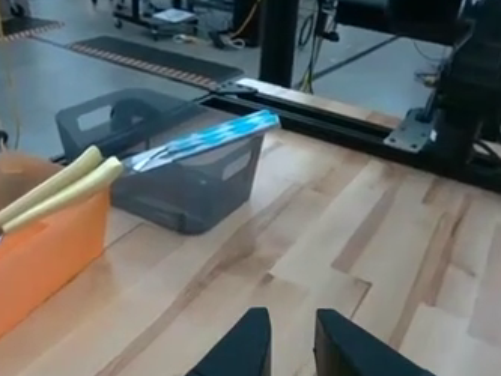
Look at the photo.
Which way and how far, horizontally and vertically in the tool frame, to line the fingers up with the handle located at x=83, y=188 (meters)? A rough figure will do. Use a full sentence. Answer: In the gripper's own frame, pointing the fingers straight at the handle located at x=83, y=188 calls for a shift of 0.15 meters left and 0.04 meters down.
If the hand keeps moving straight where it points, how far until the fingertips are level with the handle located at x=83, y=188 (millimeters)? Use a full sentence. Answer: Along where the gripper points, the separation between its tips and the handle located at x=83, y=188 is 301 millimeters.
